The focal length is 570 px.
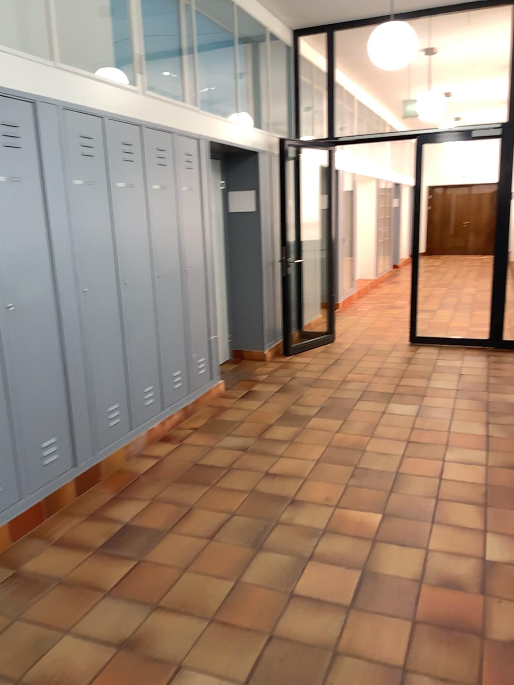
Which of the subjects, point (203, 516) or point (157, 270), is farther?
point (157, 270)

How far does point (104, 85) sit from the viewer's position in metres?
3.41

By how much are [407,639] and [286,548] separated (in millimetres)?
753

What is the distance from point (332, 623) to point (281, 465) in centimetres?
145

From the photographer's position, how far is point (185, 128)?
4.33m

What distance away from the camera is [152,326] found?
13.4ft

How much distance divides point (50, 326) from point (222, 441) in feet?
5.00

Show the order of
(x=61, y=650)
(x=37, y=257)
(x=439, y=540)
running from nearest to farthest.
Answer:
(x=61, y=650) → (x=439, y=540) → (x=37, y=257)

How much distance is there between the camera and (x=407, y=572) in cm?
253

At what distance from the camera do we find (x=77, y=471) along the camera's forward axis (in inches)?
133

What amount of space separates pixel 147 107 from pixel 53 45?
0.66 metres

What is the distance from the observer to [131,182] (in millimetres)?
3752

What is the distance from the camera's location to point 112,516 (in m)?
3.08

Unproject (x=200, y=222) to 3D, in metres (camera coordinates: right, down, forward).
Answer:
(-0.46, -0.94, 4.72)

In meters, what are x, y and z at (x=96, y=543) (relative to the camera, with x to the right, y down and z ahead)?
(-0.79, 1.04, 2.83)

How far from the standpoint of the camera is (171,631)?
2.21 m

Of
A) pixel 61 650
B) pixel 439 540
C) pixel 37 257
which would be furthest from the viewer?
pixel 37 257

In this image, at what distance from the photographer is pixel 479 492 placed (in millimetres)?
3232

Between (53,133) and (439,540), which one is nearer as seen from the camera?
(439,540)

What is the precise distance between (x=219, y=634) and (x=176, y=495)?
1164 mm

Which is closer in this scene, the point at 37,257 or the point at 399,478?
the point at 37,257

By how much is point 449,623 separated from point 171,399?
2.67 metres

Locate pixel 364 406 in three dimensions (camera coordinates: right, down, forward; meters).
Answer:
(0.89, 0.59, 4.67)
